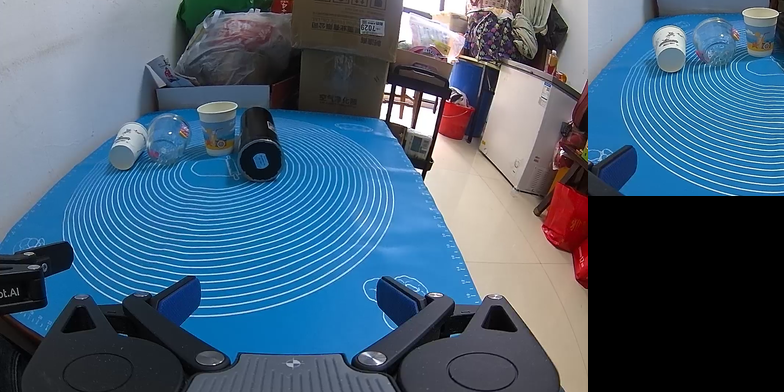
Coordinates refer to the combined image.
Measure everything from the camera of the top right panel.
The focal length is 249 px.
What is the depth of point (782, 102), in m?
0.35
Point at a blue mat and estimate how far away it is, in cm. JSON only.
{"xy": [752, 111], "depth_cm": 34.0}
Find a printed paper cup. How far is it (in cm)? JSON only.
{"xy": [759, 31], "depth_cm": 44.3}
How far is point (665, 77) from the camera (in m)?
0.43
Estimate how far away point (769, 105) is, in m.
0.35
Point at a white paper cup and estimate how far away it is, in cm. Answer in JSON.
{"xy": [669, 48], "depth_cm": 41.2}
